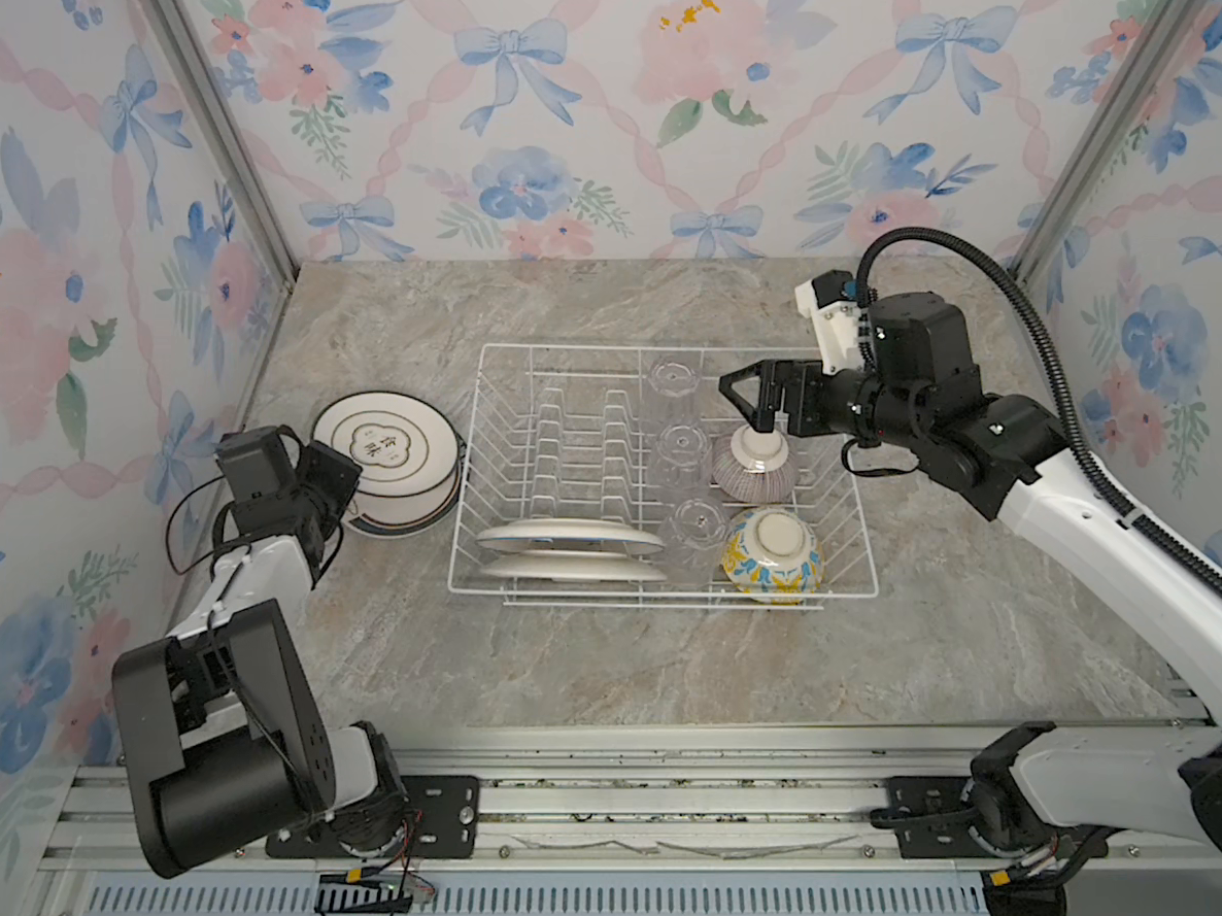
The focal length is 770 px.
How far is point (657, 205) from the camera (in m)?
1.166
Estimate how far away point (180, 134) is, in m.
0.977
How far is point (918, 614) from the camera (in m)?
0.888
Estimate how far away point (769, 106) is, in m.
1.036
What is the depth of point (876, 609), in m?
0.889
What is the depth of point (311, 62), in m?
0.989
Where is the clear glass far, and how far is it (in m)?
(672, 377), 0.961 m
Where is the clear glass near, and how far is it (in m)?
(681, 537), 0.817 m
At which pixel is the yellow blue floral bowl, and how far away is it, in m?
(771, 555), 0.852 m
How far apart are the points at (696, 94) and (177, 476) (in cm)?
82.7
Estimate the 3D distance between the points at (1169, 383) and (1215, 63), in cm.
37.4
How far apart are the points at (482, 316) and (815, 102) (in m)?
0.564
